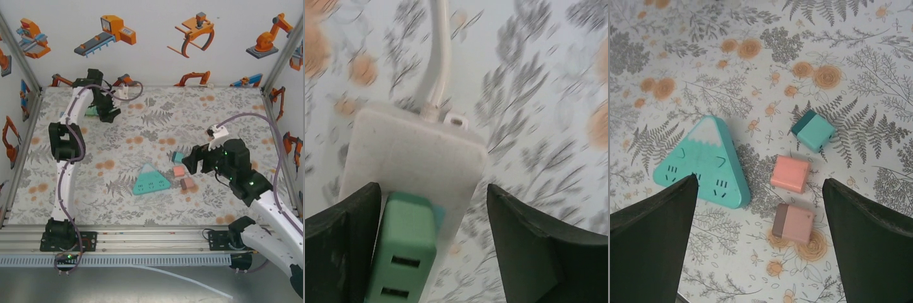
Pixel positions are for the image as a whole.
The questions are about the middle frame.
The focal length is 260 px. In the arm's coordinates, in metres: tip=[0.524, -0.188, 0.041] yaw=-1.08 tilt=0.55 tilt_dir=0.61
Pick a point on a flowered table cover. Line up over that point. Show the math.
Flowered table cover: pixel (550, 78)
Spot straight below the gripper: (433, 188)
Offset right in the picture: about 0.070 m
Offset up in the picture: about 0.061 m
Picture right, in the arm's axes = (cos(yaw), sin(yaw)) = (cos(-1.08), sin(-1.08)) = (0.471, -0.882)
Picture up, in the arm's axes = (-sin(yaw), cos(yaw)) = (0.882, 0.471)
Move = offset right * picture right + offset up * picture up = 0.070 * (0.471, -0.882) + 0.061 * (0.882, 0.471) = (0.087, -0.033) m
New position = tip + move = (0.524, -0.188) + (0.087, -0.033) = (0.611, -0.221) m
Distance to move = sqrt(0.087^2 + (-0.033)^2) = 0.093 m
Lined up before the move (within 0.02 m)? 0.093 >= 0.02, so no
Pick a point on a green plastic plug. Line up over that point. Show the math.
Green plastic plug: pixel (401, 250)
Spot straight below the gripper: (433, 188)
Offset right in the picture: about -0.010 m
Offset up in the picture: about -0.010 m
Picture right, in the arm's axes = (cos(yaw), sin(yaw)) = (cos(-1.08), sin(-1.08)) = (0.471, -0.882)
Picture up, in the arm's axes = (-sin(yaw), cos(yaw)) = (0.882, 0.471)
Move = offset right * picture right + offset up * picture up = -0.010 * (0.471, -0.882) + (-0.010) * (0.882, 0.471) = (-0.014, 0.004) m
New position = tip + move = (0.524, -0.188) + (-0.014, 0.004) = (0.510, -0.184) m
Distance to move = sqrt((-0.014)^2 + 0.004^2) = 0.015 m
Lined up before the move (within 0.02 m)? 0.015 < 0.02, so yes
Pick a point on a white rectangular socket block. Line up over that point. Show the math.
White rectangular socket block: pixel (415, 159)
Spot straight below the gripper: (433, 188)
Offset right in the picture: about -0.009 m
Offset up in the picture: about 0.019 m
Picture right, in the arm's axes = (cos(yaw), sin(yaw)) = (cos(-1.08), sin(-1.08)) = (0.471, -0.882)
Picture up, in the arm's axes = (-sin(yaw), cos(yaw)) = (0.882, 0.471)
Move = offset right * picture right + offset up * picture up = -0.009 * (0.471, -0.882) + 0.019 * (0.882, 0.471) = (0.013, 0.017) m
New position = tip + move = (0.524, -0.188) + (0.013, 0.017) = (0.537, -0.171) m
Distance to move = sqrt(0.013^2 + 0.017^2) = 0.021 m
Lined up before the move (within 0.02 m)? 0.021 >= 0.02, so no
